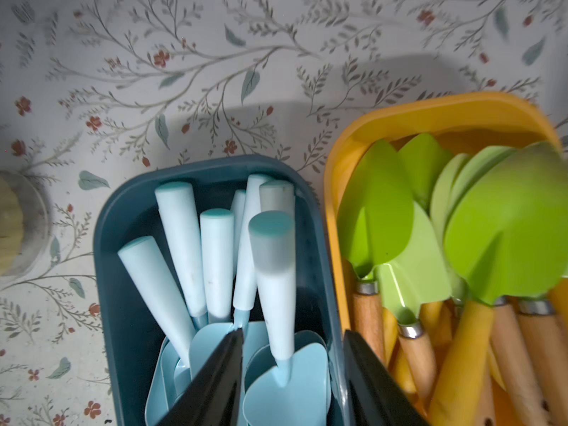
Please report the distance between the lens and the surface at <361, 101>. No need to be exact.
Around 9 in
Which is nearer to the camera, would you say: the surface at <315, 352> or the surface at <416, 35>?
The surface at <315, 352>
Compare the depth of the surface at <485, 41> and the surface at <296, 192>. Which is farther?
The surface at <485, 41>
